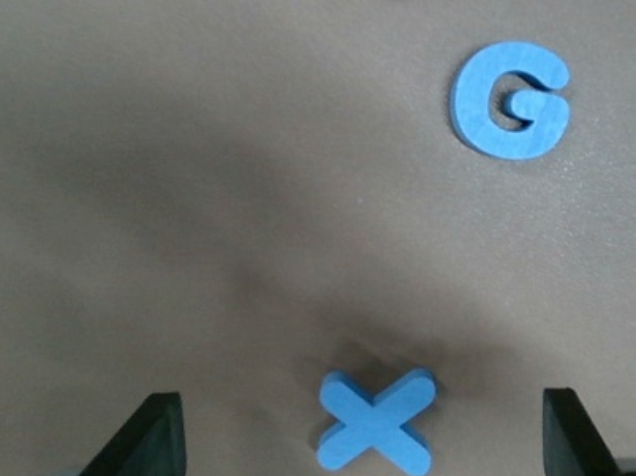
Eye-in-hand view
### How wide does the hand have to open to take the blue letter @ (545, 113)?
Maybe 1.2 inches.

